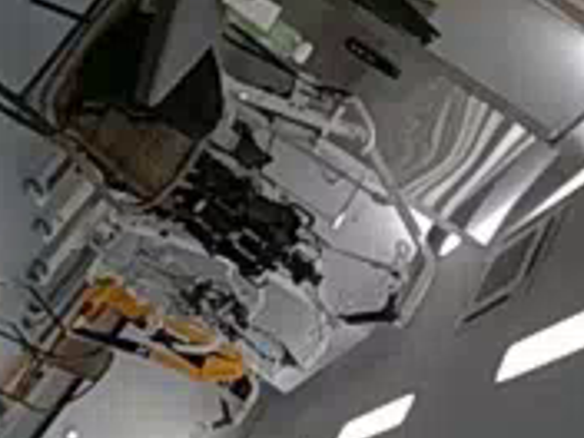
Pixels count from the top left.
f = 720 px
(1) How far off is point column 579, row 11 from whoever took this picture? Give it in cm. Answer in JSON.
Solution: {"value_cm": 344.1}
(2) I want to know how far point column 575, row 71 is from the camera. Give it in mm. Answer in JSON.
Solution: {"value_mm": 4930}
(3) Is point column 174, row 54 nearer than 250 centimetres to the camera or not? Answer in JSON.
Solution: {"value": true}
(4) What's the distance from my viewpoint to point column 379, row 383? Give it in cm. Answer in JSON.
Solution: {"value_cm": 655.4}
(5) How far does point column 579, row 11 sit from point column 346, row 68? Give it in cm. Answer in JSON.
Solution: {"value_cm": 153.5}
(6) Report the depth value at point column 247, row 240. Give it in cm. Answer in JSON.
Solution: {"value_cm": 318.1}
